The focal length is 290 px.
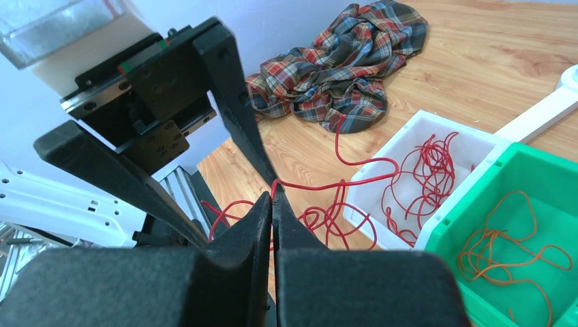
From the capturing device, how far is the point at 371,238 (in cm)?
37.9

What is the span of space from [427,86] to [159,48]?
0.511 meters

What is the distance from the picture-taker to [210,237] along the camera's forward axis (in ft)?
1.795

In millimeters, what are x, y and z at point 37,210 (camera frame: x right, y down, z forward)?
(-296, 58, 345)

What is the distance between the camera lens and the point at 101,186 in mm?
160

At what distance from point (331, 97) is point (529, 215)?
1.214ft

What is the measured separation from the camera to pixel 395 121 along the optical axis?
0.522 m

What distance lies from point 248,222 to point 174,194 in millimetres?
638

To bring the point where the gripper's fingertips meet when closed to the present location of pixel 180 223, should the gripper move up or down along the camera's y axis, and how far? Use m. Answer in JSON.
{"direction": "down", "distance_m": 0.021}

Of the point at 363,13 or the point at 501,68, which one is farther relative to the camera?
the point at 363,13

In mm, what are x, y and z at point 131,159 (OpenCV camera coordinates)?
(-104, -1, 197)

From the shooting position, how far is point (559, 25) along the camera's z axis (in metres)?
0.489

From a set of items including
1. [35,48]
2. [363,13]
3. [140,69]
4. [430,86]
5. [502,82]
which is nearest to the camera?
[35,48]

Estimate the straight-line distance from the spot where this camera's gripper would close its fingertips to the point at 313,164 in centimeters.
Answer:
40.3

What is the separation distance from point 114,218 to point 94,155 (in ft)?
0.947

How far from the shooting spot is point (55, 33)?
10.7 cm

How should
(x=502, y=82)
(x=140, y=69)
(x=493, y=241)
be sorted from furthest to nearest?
(x=502, y=82) > (x=493, y=241) > (x=140, y=69)

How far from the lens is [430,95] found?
0.524 metres

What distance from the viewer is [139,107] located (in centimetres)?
18.2

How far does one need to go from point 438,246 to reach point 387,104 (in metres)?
0.320

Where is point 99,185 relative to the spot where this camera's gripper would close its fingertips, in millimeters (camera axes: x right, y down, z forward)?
(-96, -7, 9)

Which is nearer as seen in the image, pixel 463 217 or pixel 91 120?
pixel 91 120

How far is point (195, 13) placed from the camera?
0.604 m

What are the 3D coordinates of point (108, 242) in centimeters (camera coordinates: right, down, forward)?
(-23.6, 10.8, 38.7)

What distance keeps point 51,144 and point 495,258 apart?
415 mm

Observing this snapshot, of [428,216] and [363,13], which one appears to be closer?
[428,216]

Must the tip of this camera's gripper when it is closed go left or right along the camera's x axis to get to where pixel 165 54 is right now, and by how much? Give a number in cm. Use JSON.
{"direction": "left", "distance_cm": 5.8}
